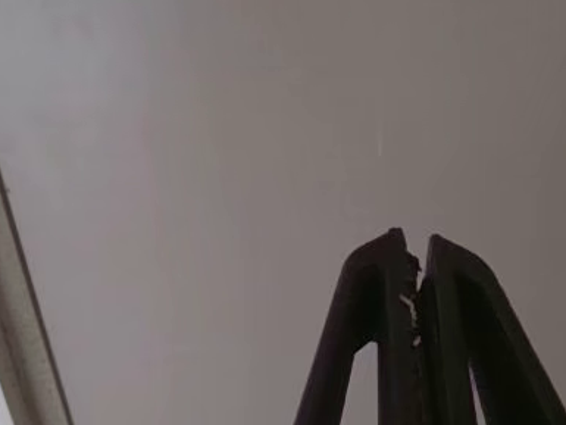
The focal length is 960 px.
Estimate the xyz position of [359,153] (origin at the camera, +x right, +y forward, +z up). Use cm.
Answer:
(5.0, 63.9, 3.8)

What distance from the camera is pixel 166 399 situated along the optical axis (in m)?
0.78

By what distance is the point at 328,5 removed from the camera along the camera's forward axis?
1.909 feet

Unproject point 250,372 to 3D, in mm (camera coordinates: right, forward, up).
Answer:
(-26, 759, -128)

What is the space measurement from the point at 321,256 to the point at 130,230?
0.446 feet

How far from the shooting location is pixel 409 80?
607 millimetres

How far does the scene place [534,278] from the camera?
0.69m

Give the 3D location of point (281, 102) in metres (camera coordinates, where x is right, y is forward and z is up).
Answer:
(-0.001, 0.621, 0.069)

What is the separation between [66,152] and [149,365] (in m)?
0.20

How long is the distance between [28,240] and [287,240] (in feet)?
0.60

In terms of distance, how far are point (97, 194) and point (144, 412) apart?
216 mm

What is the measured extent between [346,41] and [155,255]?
0.21 meters

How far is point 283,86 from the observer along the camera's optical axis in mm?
614

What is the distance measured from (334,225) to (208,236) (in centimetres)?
8.9

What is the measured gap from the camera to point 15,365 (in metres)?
0.76

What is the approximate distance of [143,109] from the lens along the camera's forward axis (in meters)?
0.63

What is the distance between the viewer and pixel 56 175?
0.66 metres

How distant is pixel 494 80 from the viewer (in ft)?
1.98
